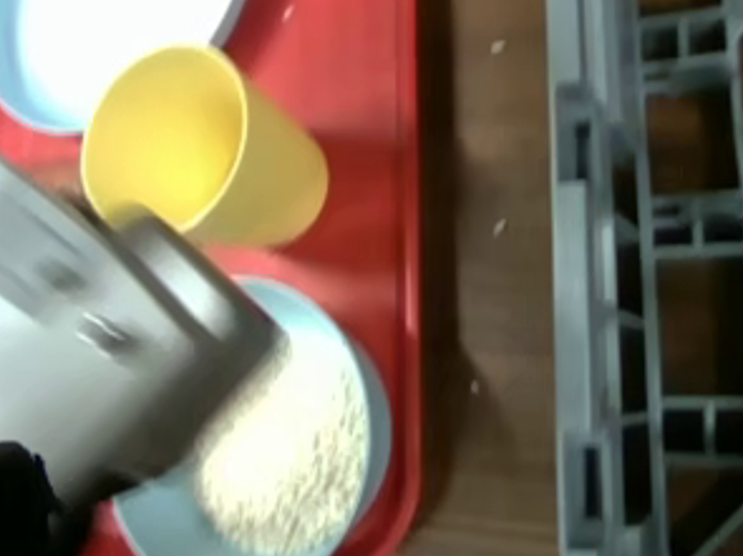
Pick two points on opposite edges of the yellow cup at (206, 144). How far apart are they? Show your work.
Actual size ~ 9.7 cm
Edge pixels: (91, 118), (326, 172)
Size in the image = sqrt((326 - 91)**2 + (172 - 118)**2) = 241 px
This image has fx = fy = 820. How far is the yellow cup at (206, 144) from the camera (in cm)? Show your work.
Distance from the camera = focal length * actual size / size in the image = 820 * 9.7 / 241 = 33.0 cm
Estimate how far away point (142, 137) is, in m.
0.33
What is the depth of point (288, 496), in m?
0.33
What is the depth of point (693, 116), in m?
0.31
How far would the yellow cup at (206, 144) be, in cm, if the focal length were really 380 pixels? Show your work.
Distance from the camera = focal length * actual size / size in the image = 380 * 9.7 / 241 = 15.3 cm
